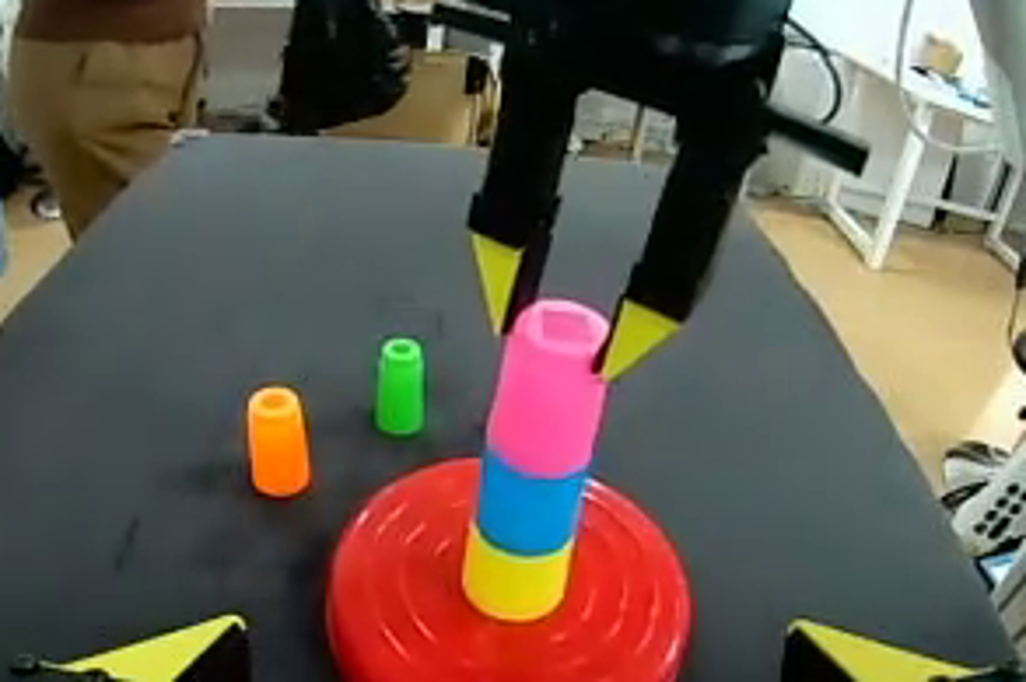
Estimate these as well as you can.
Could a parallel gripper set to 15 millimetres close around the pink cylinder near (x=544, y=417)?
no
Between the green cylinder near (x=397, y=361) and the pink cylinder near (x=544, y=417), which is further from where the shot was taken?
green cylinder
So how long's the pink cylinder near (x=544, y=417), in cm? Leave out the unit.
6.2
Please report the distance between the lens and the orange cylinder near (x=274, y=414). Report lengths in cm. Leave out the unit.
35.9
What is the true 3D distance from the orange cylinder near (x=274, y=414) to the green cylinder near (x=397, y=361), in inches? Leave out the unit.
3.2
